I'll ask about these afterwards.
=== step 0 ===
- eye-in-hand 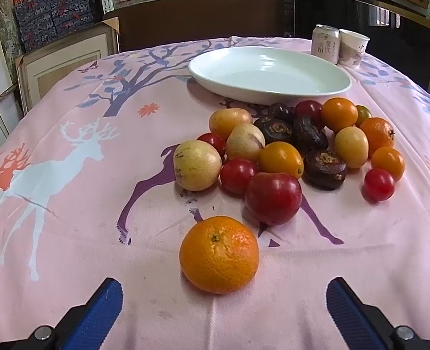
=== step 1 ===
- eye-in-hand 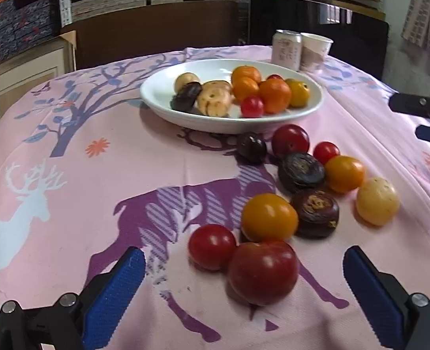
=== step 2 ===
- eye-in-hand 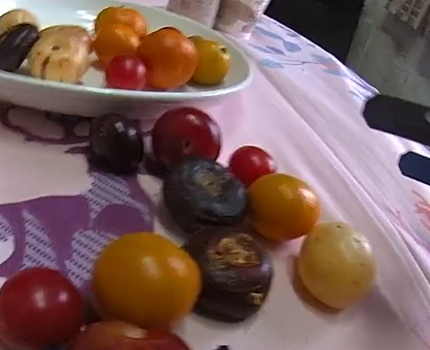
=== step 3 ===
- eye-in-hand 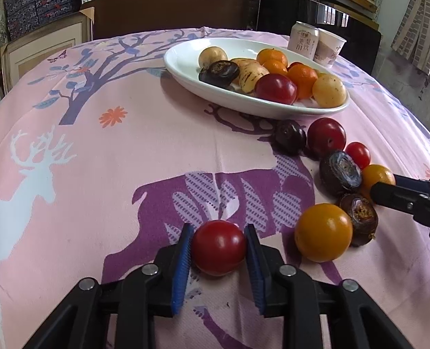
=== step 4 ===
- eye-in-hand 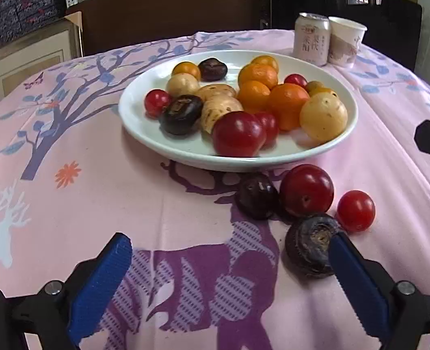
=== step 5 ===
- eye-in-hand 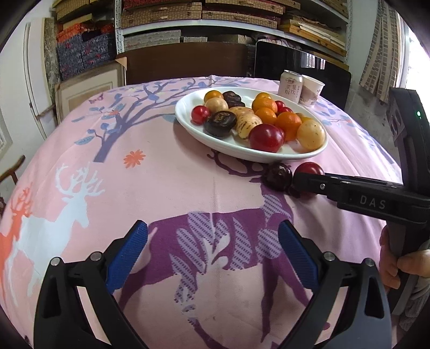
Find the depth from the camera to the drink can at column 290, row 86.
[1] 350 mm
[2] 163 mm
1
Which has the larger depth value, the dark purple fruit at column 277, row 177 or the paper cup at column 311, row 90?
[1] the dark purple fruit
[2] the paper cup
2
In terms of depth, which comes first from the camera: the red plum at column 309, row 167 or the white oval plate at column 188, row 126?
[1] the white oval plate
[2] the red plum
2
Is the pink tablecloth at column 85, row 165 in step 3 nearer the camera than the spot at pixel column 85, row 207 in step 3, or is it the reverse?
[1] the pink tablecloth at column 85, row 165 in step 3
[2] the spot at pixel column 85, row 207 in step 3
2
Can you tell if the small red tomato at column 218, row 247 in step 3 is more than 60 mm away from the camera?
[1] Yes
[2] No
1
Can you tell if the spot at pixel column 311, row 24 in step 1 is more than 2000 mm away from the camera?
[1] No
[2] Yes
1
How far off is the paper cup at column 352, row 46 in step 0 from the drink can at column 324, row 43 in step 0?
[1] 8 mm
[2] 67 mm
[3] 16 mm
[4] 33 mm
2
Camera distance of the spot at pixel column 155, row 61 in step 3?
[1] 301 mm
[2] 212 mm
1
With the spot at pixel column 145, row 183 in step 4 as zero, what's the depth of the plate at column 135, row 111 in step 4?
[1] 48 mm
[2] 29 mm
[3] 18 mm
1
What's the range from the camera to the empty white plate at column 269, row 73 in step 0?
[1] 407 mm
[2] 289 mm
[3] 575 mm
1
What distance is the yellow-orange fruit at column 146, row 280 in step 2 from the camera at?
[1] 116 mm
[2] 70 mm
1
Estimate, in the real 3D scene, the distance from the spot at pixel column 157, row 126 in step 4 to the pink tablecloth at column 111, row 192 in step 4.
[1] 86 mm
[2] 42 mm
1
